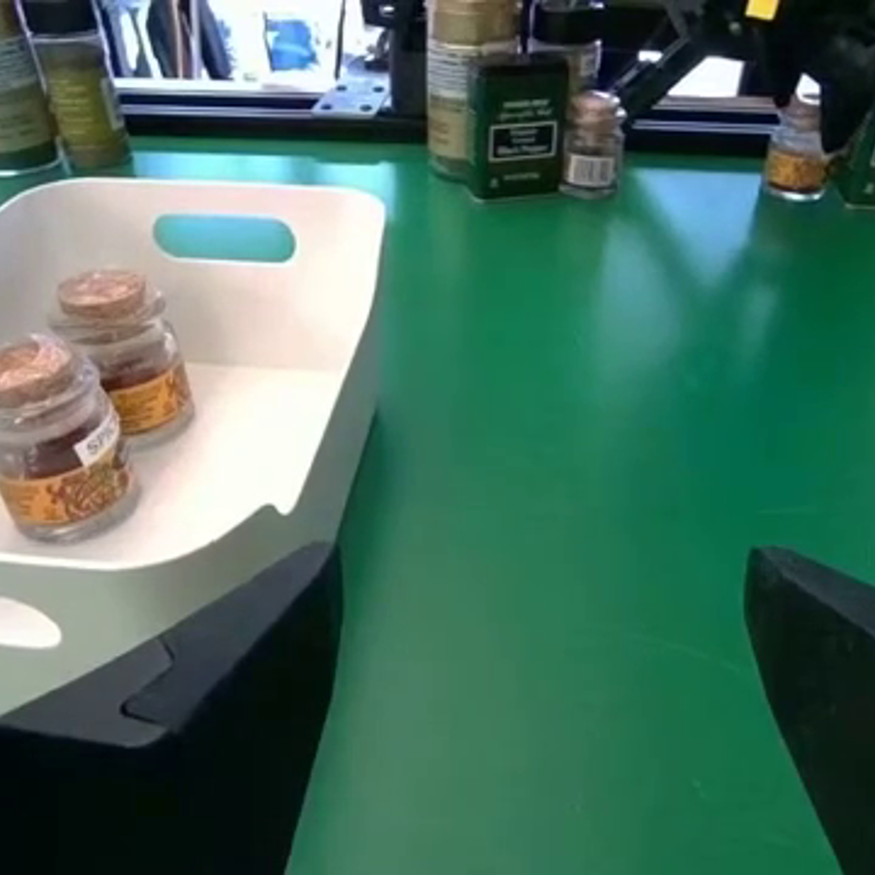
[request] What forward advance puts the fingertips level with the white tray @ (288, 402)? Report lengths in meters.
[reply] 0.213
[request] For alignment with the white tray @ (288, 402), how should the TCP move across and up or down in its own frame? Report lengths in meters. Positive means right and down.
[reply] [-0.079, 0.038]
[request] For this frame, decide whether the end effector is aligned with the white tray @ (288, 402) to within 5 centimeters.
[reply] No.
